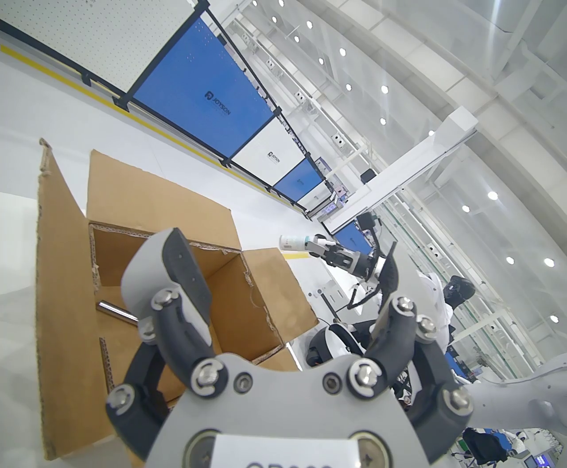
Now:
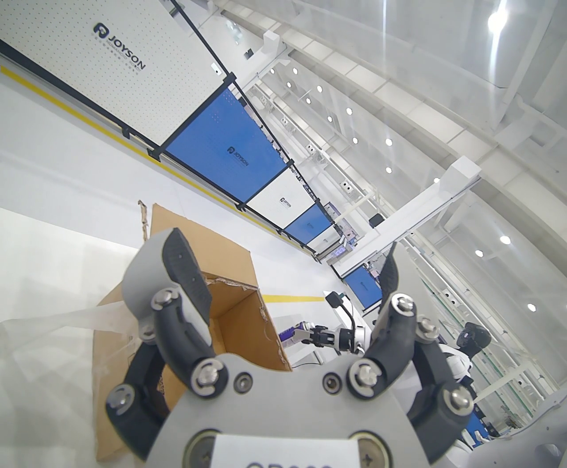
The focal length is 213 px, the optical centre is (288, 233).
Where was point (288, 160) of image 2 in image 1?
[275, 108]
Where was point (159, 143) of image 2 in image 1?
[125, 90]
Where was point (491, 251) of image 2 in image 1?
[477, 206]
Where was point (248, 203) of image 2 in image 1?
[233, 158]
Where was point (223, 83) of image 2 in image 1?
[194, 11]
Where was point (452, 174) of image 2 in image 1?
[448, 127]
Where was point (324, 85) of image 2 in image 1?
[315, 20]
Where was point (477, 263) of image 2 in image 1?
[463, 218]
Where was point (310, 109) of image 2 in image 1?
[299, 49]
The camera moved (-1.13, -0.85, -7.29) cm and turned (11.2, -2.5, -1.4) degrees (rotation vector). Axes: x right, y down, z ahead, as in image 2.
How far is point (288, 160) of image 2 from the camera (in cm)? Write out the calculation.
In image 1: (275, 108)
Lens distortion: small
Without the rotation = (275, 108) rotated by (-11.2, 2.5, 1.4) degrees = (287, 159)
Parallax in x = 287 - 288 = -1 px, too small to triangulate
Estimated depth: about 329.7 cm
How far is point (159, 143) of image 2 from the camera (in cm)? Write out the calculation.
In image 1: (125, 90)
Lens distortion: too large to triangulate
Estimated depth: about 217.5 cm
